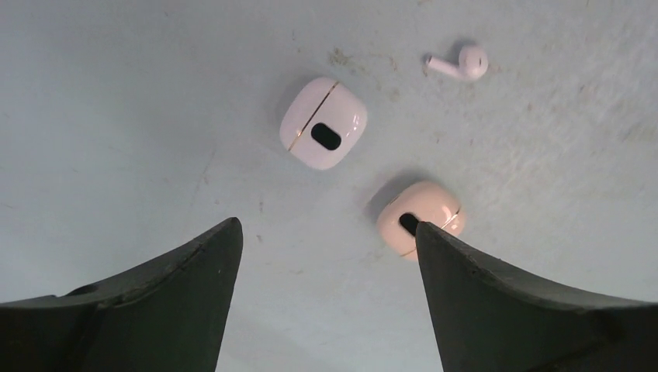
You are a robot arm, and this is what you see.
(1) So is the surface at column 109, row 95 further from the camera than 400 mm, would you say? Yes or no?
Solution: no
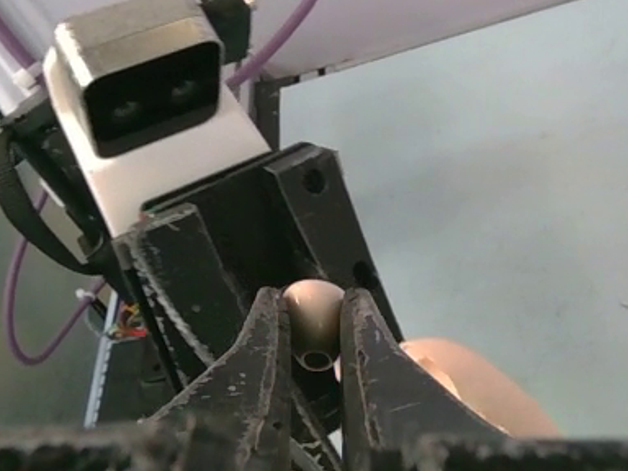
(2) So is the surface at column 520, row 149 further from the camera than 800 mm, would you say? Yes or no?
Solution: no
